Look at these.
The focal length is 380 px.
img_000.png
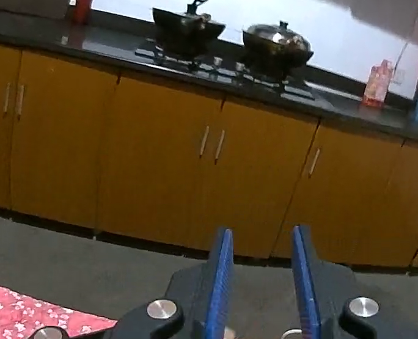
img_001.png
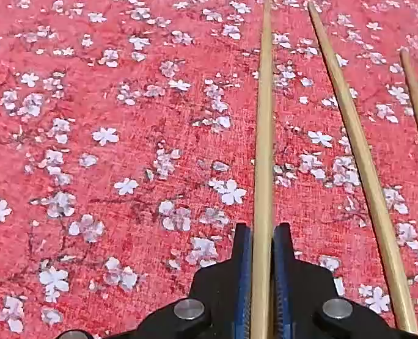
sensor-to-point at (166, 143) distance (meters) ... 0.16
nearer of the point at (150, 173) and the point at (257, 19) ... point at (150, 173)
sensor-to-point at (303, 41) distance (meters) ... 0.20
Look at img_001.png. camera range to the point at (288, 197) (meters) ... 0.14
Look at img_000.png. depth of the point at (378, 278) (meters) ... 1.75
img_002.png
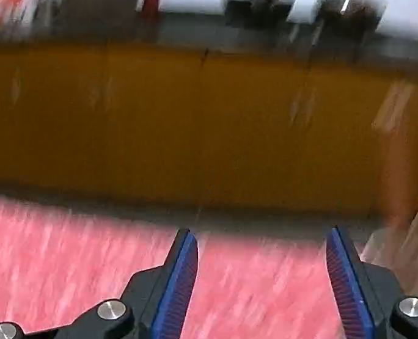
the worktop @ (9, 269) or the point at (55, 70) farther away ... point at (55, 70)
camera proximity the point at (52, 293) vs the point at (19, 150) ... point at (52, 293)
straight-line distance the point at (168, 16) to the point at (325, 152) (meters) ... 1.04
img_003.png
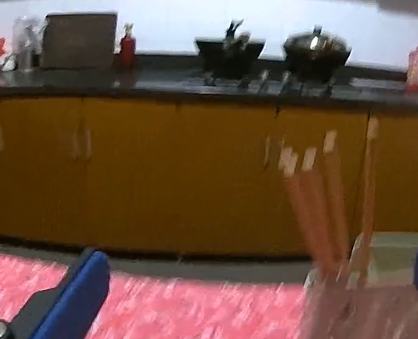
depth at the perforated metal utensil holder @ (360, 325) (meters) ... 0.30
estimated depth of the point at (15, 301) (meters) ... 0.43
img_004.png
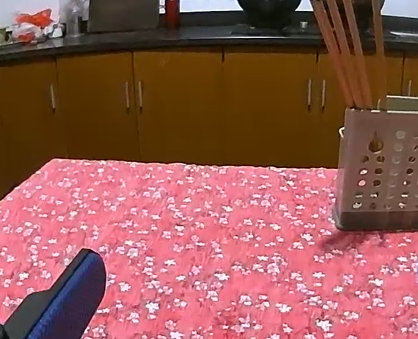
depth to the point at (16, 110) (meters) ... 1.67
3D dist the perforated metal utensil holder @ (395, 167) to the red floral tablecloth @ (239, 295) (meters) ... 0.21
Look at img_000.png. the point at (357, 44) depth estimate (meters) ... 1.84
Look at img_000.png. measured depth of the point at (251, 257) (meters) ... 1.64
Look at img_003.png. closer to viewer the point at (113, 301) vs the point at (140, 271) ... point at (113, 301)
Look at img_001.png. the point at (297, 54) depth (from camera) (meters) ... 0.20
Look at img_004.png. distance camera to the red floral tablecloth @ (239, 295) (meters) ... 0.33
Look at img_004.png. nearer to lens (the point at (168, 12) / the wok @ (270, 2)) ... wok @ (270, 2)
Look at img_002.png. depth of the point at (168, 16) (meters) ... 1.80
